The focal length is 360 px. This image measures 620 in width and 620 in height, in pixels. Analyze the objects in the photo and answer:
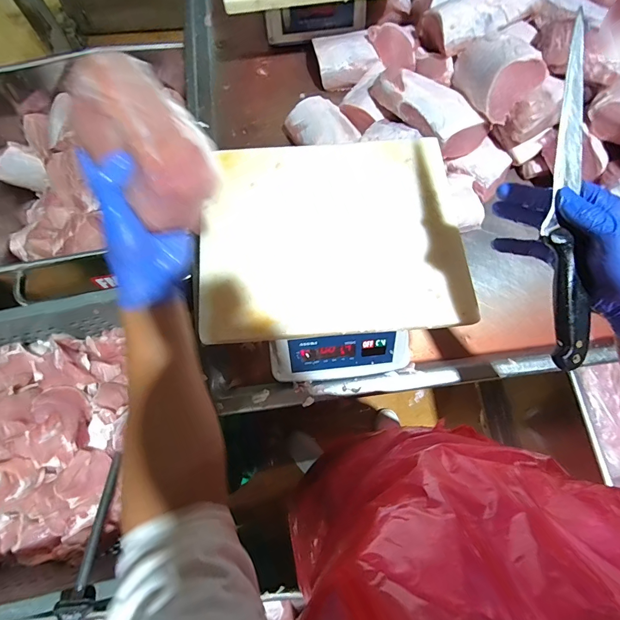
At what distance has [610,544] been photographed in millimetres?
180

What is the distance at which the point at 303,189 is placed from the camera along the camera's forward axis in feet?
1.806

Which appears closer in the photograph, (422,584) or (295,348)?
(422,584)

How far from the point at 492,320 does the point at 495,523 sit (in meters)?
0.525

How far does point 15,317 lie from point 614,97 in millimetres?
999

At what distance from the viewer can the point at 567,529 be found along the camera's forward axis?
0.201 m

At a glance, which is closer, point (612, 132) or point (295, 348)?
point (295, 348)

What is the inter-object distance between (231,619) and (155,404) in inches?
6.67

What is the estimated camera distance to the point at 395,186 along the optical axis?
54.4 cm

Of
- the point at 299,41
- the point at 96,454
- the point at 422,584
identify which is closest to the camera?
the point at 422,584

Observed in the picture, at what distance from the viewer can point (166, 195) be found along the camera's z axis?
0.297 meters

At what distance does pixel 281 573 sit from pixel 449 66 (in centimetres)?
104.3

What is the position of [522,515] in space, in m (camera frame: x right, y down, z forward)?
(0.124, 0.120, 0.209)

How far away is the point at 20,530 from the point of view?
1.688ft

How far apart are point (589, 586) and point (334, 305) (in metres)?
0.369

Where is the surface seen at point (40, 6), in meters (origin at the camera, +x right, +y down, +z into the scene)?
(-1.256, -1.415, 1.663)

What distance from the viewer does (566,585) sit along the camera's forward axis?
164 mm

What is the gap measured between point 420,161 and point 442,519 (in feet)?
1.632

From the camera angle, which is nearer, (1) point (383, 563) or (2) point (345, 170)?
(1) point (383, 563)

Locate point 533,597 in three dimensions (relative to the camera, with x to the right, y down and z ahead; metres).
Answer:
(0.101, 0.130, 0.162)

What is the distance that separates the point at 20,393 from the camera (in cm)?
47.0

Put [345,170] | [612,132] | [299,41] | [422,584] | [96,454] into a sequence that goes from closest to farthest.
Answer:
[422,584]
[96,454]
[345,170]
[612,132]
[299,41]

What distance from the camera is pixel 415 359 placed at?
0.639 m
